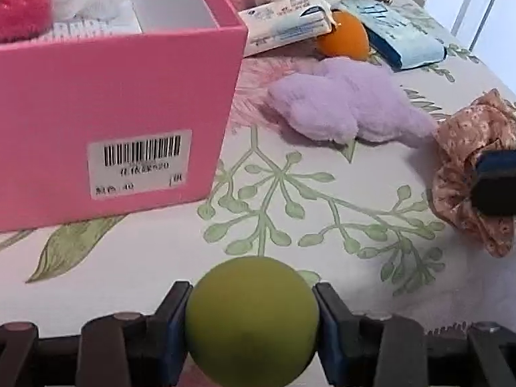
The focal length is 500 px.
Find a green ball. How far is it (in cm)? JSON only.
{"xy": [250, 312], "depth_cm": 11.2}
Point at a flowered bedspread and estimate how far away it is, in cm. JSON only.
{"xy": [347, 215], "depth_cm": 28.9}
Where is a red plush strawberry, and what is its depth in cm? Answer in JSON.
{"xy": [17, 10], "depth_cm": 32.8}
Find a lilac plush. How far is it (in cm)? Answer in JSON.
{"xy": [343, 101], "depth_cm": 31.9}
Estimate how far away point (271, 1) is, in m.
0.406
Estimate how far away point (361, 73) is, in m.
0.344
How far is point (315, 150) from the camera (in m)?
0.324
